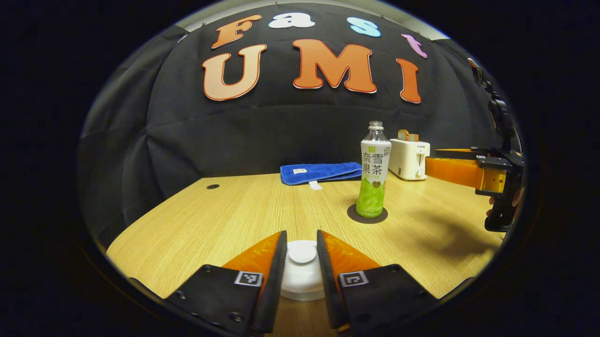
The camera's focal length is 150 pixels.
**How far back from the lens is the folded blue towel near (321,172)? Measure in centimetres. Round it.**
57 centimetres

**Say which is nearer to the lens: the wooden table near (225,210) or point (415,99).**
the wooden table near (225,210)

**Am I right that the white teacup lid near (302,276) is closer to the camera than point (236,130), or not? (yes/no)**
yes

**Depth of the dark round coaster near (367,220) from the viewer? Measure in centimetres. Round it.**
29 centimetres

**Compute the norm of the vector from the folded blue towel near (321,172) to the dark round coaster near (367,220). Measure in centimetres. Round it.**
32 centimetres

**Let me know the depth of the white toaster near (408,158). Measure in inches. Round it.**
17 inches

